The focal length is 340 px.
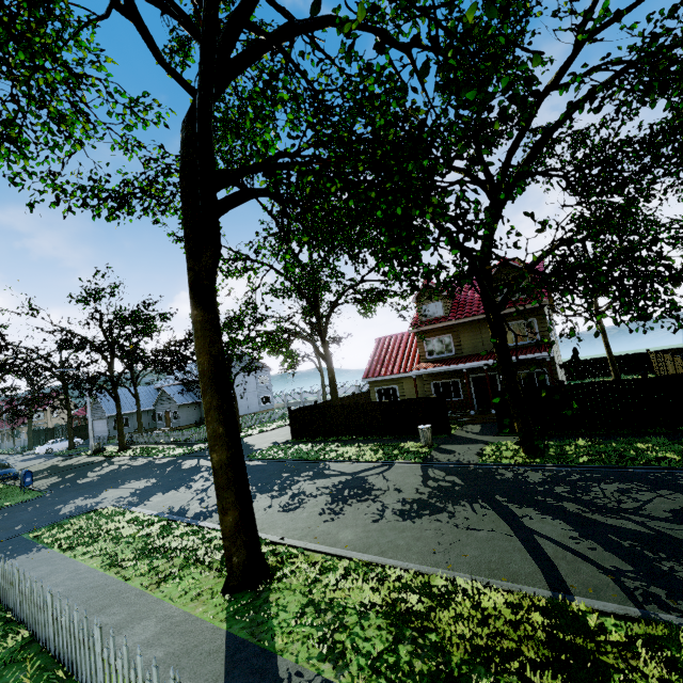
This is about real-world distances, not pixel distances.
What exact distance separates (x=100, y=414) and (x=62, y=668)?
49.8 m

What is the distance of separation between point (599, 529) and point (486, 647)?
14.5 feet

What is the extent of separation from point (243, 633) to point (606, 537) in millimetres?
7223

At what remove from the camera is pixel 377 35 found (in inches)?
480

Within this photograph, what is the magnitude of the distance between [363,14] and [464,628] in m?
8.00

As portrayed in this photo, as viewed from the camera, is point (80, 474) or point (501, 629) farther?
point (80, 474)

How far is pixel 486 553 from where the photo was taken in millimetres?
7082

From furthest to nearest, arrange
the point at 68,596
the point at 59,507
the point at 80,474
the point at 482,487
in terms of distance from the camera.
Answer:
1. the point at 80,474
2. the point at 59,507
3. the point at 482,487
4. the point at 68,596

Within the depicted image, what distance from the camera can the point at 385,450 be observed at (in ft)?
54.5

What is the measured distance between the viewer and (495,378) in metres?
21.4

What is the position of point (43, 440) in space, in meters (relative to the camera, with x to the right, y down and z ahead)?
(-47.58, 15.74, 54.47)

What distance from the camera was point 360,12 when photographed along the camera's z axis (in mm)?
3576

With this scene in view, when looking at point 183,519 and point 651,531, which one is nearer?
point 651,531

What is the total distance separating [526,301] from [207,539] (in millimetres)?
19706

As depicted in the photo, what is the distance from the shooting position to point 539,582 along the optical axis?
600cm

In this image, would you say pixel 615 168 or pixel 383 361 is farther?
pixel 383 361

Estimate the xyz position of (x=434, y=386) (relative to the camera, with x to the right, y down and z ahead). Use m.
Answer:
(6.45, 3.13, 23.59)

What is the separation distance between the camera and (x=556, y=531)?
294 inches

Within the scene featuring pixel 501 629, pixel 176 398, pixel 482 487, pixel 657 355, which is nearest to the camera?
pixel 501 629

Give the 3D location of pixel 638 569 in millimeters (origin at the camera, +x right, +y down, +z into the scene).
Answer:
(5154, 3951, 5922)

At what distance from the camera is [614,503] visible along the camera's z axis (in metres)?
8.35

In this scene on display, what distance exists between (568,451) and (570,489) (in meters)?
3.43

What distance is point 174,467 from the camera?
20953mm
